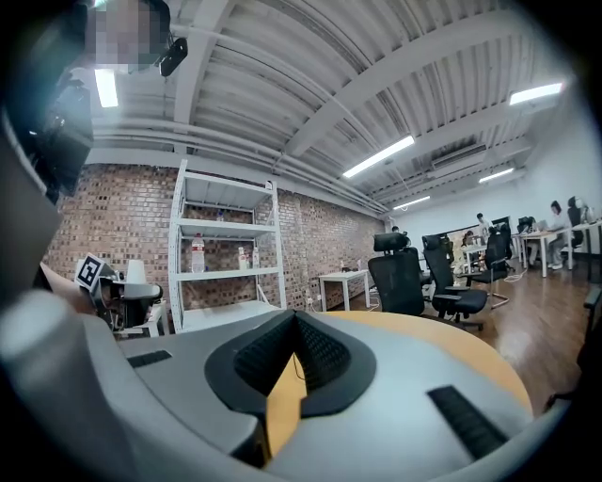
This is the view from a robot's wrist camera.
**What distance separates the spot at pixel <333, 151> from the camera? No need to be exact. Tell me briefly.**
It's about 221 cm away.

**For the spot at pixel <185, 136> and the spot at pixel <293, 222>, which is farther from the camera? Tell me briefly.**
Farther: the spot at pixel <293, 222>

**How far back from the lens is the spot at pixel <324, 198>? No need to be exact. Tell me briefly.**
Somewhere near 284 cm.

